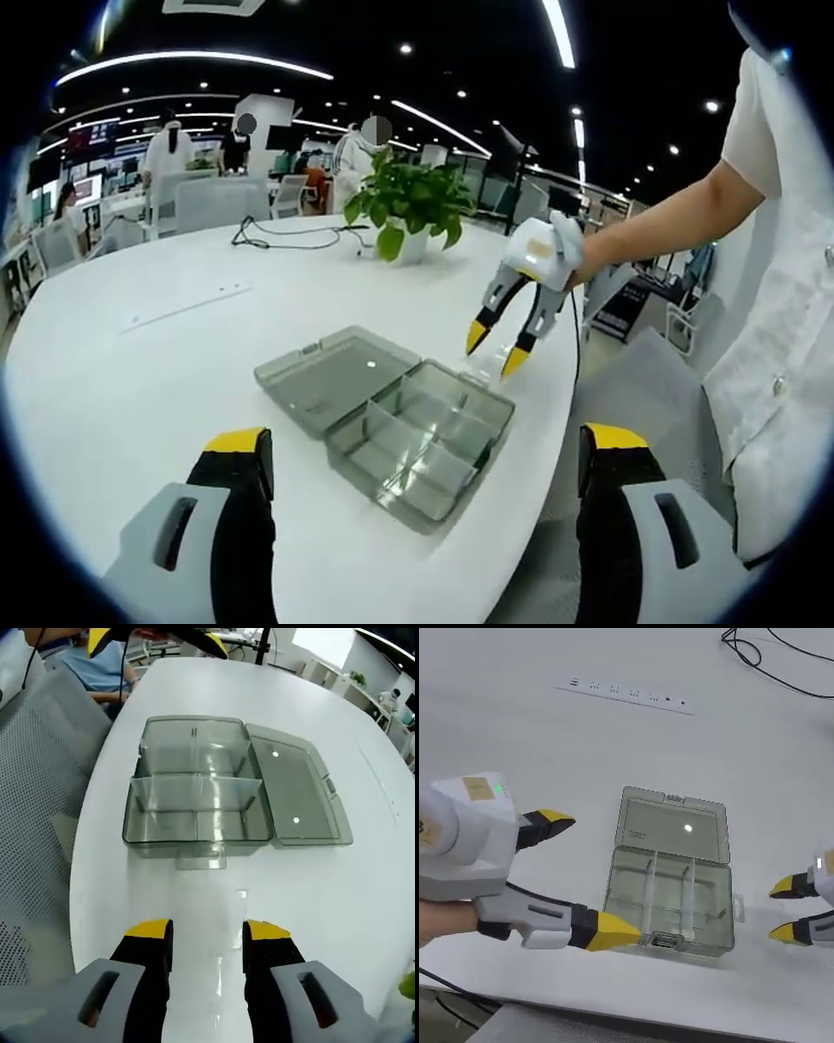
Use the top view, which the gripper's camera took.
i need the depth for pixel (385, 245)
Approximately 0.670 m.
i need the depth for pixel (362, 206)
Approximately 0.662 m.
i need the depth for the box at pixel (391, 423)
Approximately 0.224 m.
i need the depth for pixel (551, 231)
Approximately 0.241 m.
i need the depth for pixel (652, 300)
Approximately 2.028 m.
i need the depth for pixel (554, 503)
Approximately 0.210 m.
